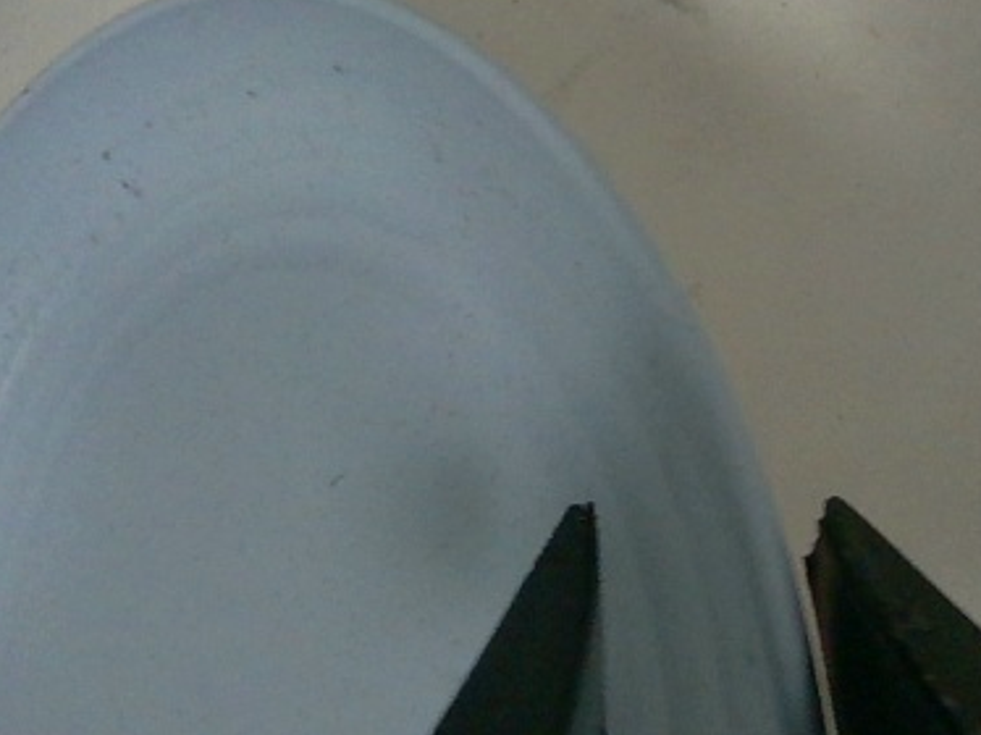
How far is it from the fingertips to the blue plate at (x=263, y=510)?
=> My estimate: 79 millimeters.
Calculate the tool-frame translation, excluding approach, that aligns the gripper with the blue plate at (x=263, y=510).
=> Move the gripper 55 millimeters to the left and 37 millimeters down.
